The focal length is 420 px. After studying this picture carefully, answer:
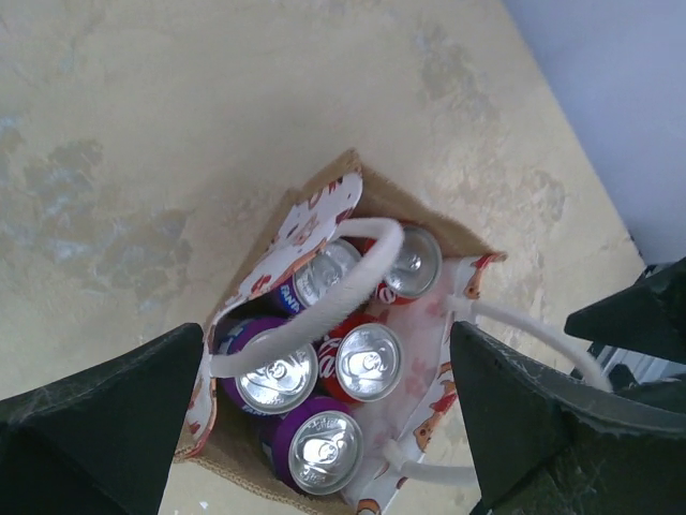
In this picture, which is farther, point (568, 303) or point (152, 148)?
point (568, 303)

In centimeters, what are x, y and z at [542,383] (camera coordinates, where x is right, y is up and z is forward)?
(4.1, -2.6, 8.8)

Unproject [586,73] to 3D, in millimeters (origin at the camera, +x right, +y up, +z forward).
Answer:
(318, 250, 549)

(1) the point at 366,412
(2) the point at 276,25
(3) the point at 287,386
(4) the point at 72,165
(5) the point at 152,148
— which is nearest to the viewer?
(3) the point at 287,386

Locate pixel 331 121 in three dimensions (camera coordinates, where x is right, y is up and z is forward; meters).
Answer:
(-0.017, 0.141, 0.421)

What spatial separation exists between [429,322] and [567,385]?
0.232 meters

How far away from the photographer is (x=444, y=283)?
1.039 ft

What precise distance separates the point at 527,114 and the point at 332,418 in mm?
465

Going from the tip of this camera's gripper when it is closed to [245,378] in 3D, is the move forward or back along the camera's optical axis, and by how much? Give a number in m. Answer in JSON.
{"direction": "forward", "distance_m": 0.110}

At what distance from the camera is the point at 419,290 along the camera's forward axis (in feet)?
1.024

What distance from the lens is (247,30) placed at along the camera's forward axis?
0.390m

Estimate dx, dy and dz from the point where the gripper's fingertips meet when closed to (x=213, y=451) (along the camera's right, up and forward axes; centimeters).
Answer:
(-6.6, -8.0, 8.1)

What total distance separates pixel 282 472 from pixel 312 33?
1.300 feet

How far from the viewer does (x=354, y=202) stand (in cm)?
23.8

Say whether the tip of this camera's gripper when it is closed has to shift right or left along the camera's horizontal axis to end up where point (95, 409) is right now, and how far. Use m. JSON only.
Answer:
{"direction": "left", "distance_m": 0.043}

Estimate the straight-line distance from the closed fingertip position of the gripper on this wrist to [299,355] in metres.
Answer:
0.131

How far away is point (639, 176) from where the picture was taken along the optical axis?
58.1cm

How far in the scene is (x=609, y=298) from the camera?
237mm

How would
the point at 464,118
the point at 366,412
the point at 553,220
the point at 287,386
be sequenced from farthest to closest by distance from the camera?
the point at 553,220, the point at 464,118, the point at 366,412, the point at 287,386

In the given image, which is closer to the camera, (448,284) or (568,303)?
(448,284)

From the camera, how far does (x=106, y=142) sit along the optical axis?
1.099 ft

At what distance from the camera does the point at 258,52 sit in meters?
0.394

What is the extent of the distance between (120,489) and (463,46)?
549 millimetres

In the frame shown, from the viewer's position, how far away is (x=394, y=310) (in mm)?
340

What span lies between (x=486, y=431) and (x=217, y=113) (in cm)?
35.4

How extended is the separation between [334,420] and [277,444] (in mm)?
41

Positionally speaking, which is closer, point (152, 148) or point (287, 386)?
point (287, 386)
